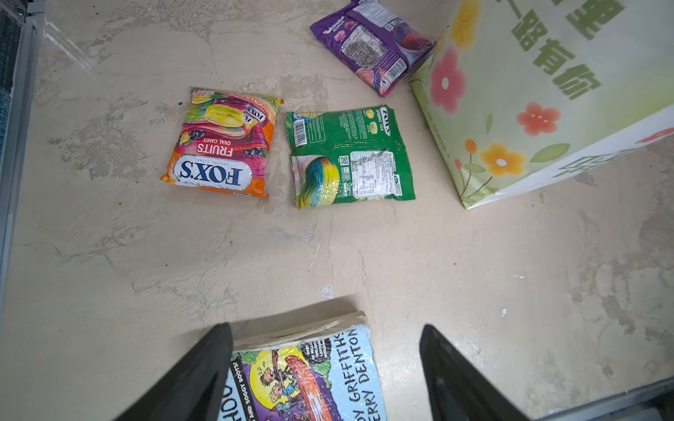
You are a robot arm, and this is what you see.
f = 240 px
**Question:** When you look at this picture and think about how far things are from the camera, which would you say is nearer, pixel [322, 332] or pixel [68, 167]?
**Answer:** pixel [322, 332]

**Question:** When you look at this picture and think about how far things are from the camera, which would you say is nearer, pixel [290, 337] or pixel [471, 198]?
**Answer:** pixel [290, 337]

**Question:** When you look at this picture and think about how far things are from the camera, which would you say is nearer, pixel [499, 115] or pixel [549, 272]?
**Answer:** pixel [499, 115]

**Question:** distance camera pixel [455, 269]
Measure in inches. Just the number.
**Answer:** 12.1

